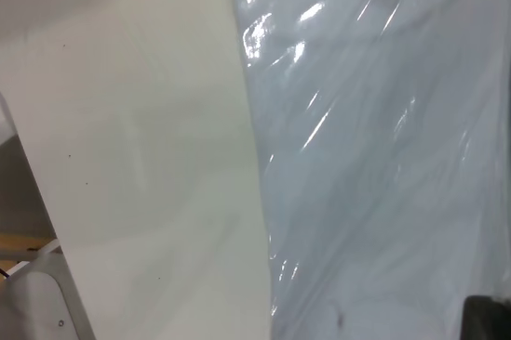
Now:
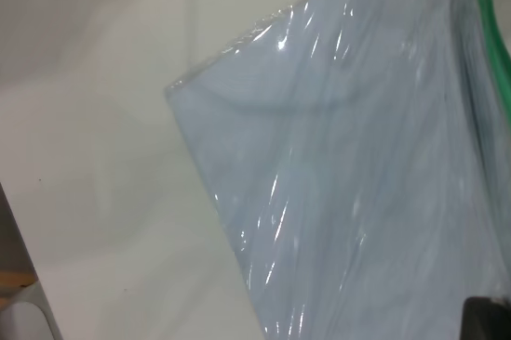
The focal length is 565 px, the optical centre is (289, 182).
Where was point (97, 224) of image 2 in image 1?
[130, 206]
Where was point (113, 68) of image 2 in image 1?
[151, 39]
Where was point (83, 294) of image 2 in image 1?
[113, 279]
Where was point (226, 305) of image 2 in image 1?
[268, 302]
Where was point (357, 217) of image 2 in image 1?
[417, 219]
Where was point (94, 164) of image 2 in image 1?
[128, 143]
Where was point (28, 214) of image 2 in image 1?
[56, 190]
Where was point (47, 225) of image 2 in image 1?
[77, 204]
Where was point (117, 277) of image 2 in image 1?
[150, 264]
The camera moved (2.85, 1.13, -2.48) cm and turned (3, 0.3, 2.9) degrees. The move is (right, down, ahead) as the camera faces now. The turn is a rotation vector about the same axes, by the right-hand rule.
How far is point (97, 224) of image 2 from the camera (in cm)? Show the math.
In image 1: (130, 206)
Lens distortion: small
Without the rotation = (130, 206) rotated by (-3, -0.3, -2.9) degrees = (128, 244)
Parallax in x = 128 − 97 = 31 px
Pixels from centre = 128 − 289 = -161 px
Depth = (focal length × move right − pixels from centre × move ahead) ÷ parallax = (565 × 2.85 − (-161) × (-2.48)) ÷ 31 = (1610.25 − 399.28) ÷ 31 = 1210.97 ÷ 31 = 39.1 cm
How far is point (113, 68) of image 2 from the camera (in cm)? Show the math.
In image 1: (151, 39)
Lens distortion: small
Without the rotation = (151, 39) rotated by (-3, -0.3, -2.9) degrees = (143, 77)
Parallax in x = 143 − 113 = 30 px
Pixels from centre = 143 − 289 = -146 px
Depth = (focal length × move right − pixels from centre × move ahead) ÷ parallax = (565 × 2.85 − (-146) × (-2.48)) ÷ 30 = (1610.25 − 362.08) ÷ 30 = 1248.17 ÷ 30 = 41.6 cm
